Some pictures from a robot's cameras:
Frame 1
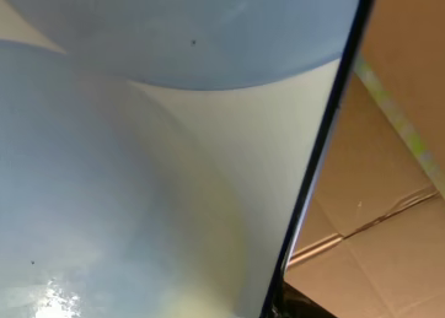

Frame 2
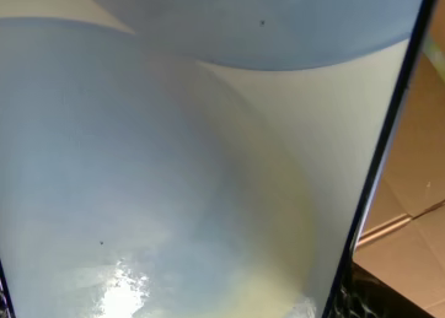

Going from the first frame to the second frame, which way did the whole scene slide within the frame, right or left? right
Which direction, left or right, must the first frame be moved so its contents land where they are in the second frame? right
